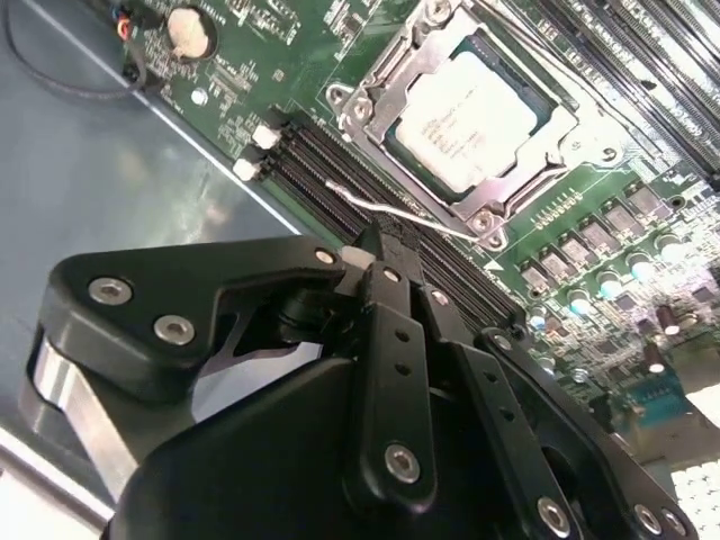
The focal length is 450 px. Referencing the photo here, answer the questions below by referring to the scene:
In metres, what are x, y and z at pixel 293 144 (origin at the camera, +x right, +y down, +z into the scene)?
(-0.029, -0.056, 0.201)

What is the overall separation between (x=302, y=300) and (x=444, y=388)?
3.8 cm

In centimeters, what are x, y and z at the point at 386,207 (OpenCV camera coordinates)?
(1.3, -2.8, 20.5)

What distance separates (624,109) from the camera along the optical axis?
0.511 feet

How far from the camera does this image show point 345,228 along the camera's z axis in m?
0.220

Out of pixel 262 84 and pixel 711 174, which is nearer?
pixel 711 174

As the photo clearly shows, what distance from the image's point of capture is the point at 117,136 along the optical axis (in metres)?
0.228

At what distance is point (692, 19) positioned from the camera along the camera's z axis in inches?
5.38

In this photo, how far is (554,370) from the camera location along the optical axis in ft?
0.733

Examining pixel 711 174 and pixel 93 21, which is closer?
pixel 711 174

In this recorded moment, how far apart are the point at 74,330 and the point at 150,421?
17 millimetres

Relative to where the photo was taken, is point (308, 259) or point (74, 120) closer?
point (308, 259)

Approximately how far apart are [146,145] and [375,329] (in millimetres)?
190

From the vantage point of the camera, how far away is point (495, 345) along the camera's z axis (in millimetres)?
114

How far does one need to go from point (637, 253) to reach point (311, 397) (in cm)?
16.3

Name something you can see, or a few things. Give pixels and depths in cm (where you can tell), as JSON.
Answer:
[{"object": "thin silver locking lever", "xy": [405, 214]}, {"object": "coin battery", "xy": [189, 33], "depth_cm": 18.8}, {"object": "cpu cover", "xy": [387, 73], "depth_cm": 17.1}]

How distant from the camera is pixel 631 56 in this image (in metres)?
0.146

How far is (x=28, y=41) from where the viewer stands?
19.5cm
